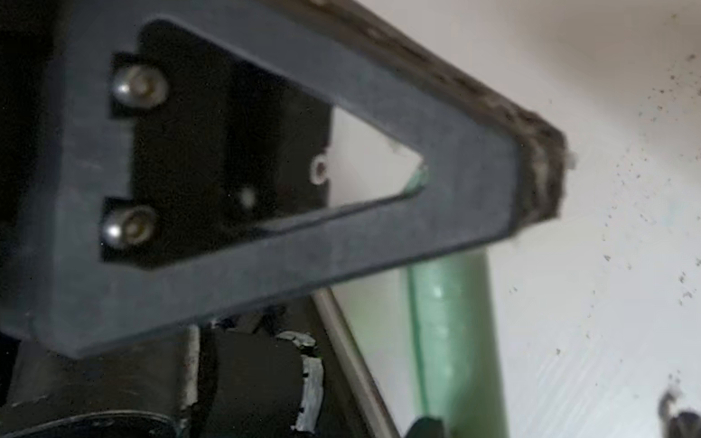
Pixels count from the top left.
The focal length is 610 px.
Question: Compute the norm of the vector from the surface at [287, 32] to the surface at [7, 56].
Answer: 4.9cm

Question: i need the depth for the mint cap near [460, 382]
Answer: 10.5cm

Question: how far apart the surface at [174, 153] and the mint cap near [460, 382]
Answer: 6.0cm

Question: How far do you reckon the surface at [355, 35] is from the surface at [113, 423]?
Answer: 24.8cm

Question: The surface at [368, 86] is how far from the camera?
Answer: 9.6cm

